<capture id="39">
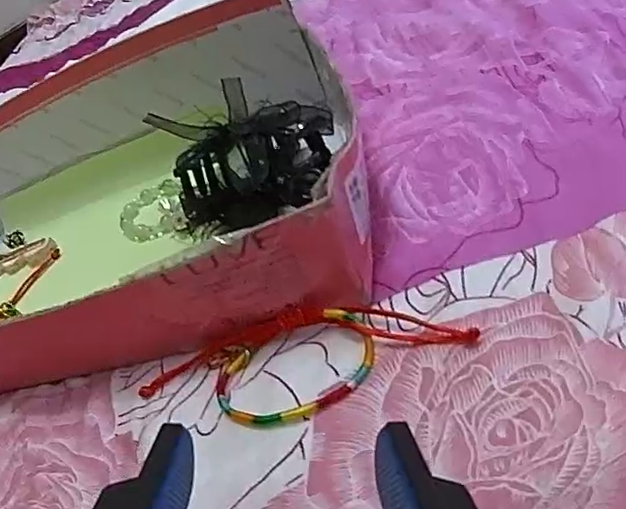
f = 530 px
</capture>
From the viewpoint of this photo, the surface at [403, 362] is 17 cm away.
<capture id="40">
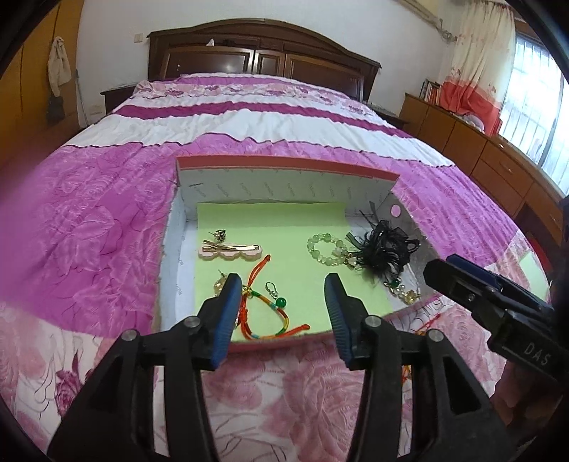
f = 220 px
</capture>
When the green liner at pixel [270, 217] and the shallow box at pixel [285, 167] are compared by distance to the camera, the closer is the shallow box.
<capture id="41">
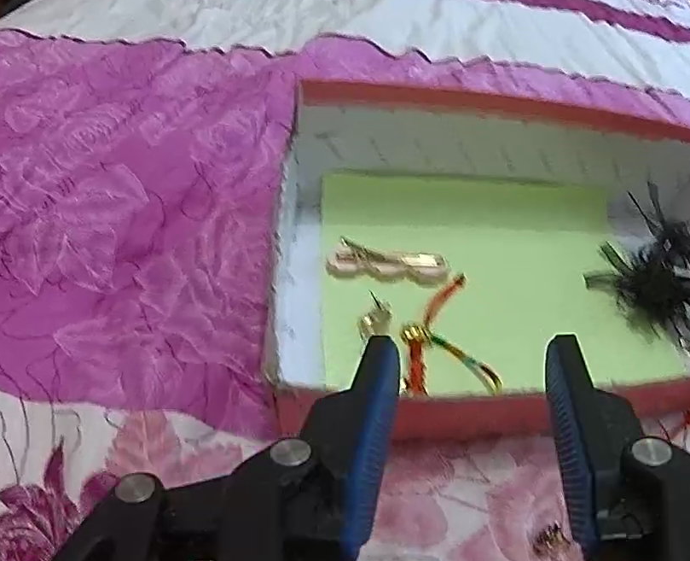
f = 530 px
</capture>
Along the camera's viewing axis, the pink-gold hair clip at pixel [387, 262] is 28 cm out.
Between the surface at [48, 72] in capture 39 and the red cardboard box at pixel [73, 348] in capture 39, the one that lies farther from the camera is the surface at [48, 72] in capture 39.
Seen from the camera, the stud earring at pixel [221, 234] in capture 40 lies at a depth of 23 cm.
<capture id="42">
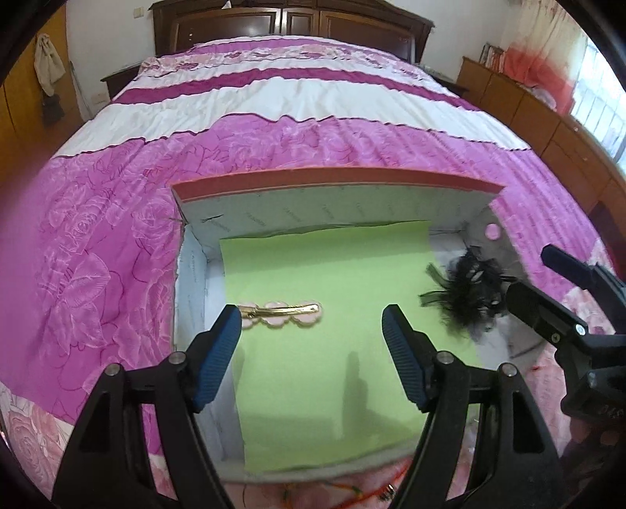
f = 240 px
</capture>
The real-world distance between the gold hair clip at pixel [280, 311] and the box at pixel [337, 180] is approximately 10 cm.
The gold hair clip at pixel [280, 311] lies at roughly 16 cm from the camera.
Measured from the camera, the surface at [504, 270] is 18 cm away.
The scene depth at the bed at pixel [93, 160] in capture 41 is 32 cm.
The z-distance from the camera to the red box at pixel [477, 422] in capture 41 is 20 cm.
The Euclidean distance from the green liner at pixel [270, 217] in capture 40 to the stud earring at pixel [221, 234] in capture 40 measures 6 cm.
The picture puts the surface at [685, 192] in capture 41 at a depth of 31 cm.
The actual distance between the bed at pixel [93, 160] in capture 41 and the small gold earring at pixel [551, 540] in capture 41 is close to 34 cm.
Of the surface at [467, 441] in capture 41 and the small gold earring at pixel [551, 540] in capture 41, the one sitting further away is the surface at [467, 441] in capture 41.
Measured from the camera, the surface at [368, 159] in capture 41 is 30 cm away.
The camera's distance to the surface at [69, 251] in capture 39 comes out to 29 cm.
